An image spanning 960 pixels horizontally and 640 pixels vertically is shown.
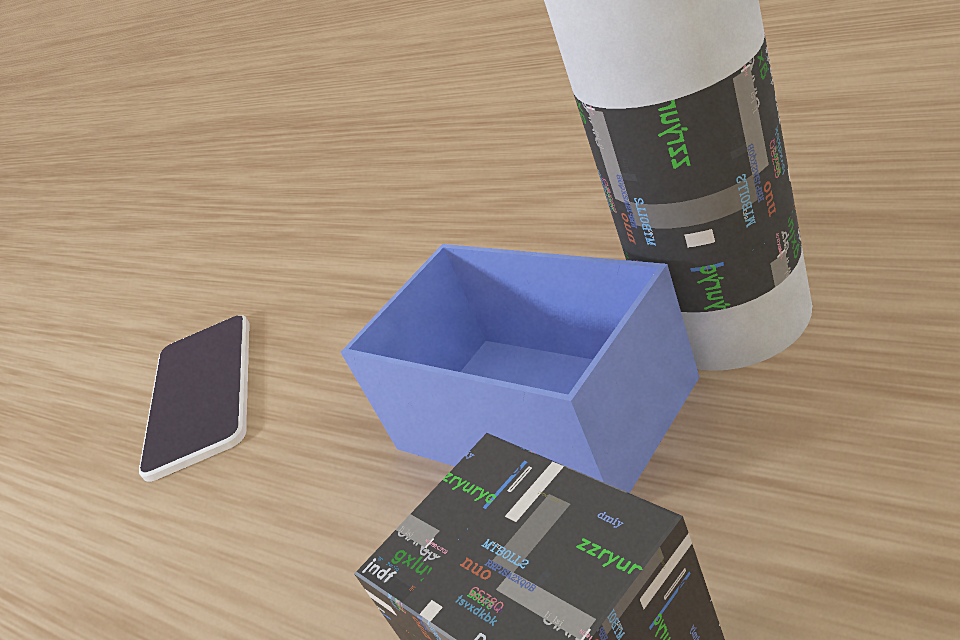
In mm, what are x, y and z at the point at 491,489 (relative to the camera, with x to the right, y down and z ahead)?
(4, 53, 278)

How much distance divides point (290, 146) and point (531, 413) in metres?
0.630

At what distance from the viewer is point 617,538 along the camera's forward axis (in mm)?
247

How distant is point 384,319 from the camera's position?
483 mm

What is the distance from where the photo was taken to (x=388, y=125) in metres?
0.893

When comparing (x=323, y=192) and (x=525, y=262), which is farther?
(x=323, y=192)

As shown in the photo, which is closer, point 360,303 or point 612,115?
point 612,115

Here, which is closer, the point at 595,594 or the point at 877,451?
the point at 595,594

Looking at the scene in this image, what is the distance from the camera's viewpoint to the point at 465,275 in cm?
51.8

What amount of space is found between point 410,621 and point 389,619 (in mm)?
23

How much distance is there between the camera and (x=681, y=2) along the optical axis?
0.352m

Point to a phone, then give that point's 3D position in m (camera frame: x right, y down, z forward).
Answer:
[197,399], at (-0.191, 0.054, 0.607)

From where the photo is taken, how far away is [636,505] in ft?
0.831

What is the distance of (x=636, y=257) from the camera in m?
0.448

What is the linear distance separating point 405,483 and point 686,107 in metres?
0.243

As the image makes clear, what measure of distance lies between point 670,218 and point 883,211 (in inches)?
7.12

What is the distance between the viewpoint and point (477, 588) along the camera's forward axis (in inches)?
9.86

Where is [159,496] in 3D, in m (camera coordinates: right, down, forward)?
(-0.197, 0.108, 0.551)
